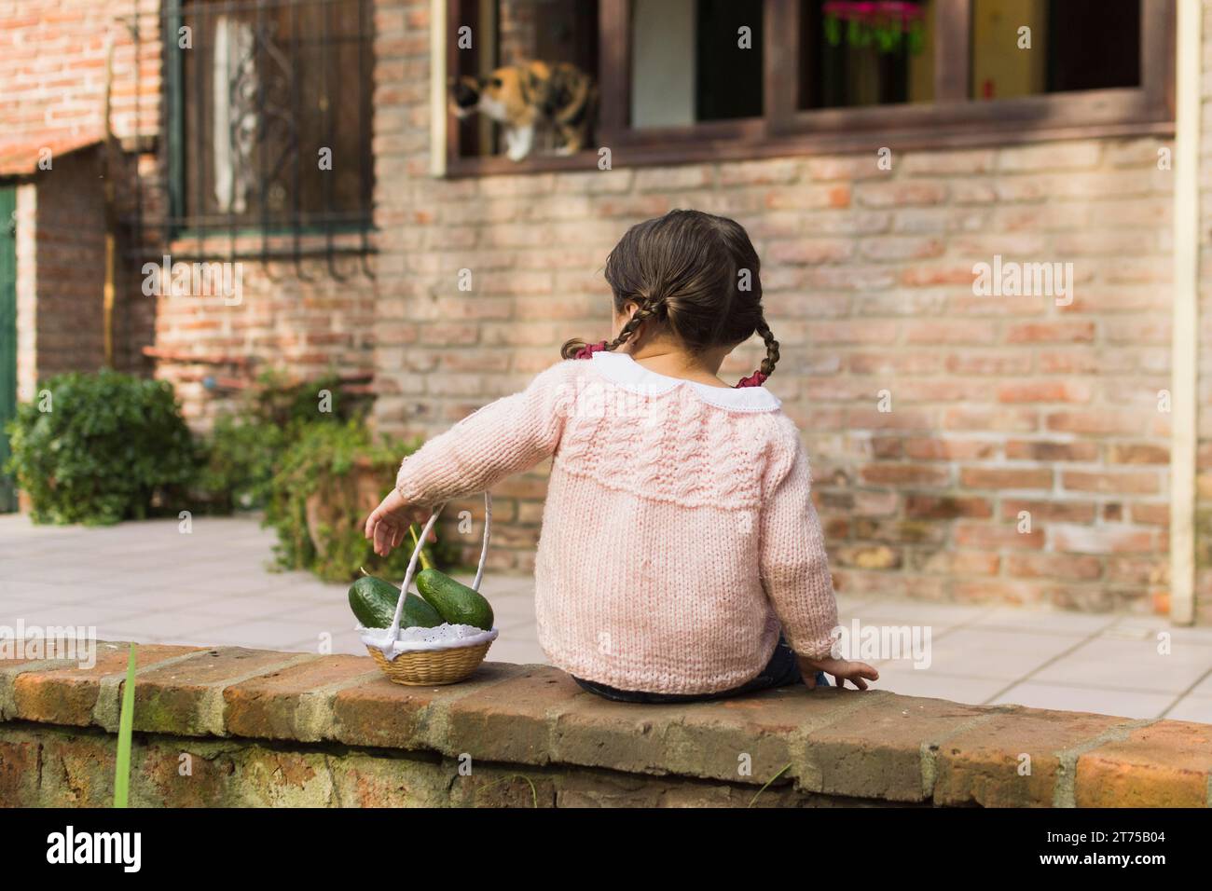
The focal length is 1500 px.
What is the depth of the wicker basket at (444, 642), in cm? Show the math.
Edge pixels: (490, 495), (383, 673)
Real size ≈ 36.5 cm
Size in pixels = √((490 - 383)² + (673 - 495)²) = 208 px
Depth = focal length × real size / size in pixels = 1500 × 36.5 / 208 = 263.2 cm
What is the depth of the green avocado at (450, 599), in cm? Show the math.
Edge pixels: (415, 583), (494, 622)
Real size ≈ 16.0 cm
Size in pixels = √((494 - 415)² + (622 - 583)²) = 88 px
Depth = focal length × real size / size in pixels = 1500 × 16.0 / 88 = 272.7 cm
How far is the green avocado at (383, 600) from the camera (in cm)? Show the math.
Edge pixels: (350, 607), (436, 610)
Real size ≈ 15.7 cm
Size in pixels = √((436 - 350)² + (610 - 607)²) = 86 px
Depth = focal length × real size / size in pixels = 1500 × 15.7 / 86 = 273.8 cm
